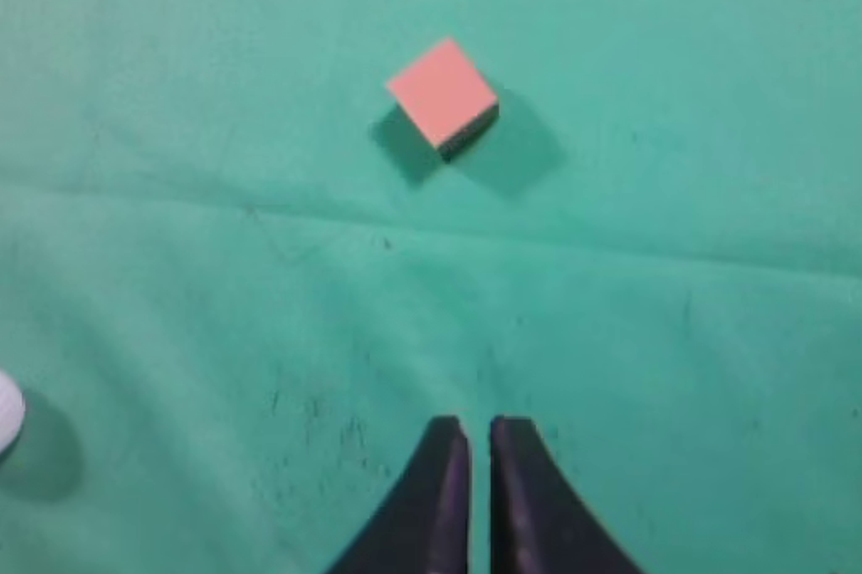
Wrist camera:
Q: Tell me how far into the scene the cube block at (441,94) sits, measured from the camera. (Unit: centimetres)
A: 30.6
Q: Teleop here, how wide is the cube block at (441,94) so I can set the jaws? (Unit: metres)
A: 0.031
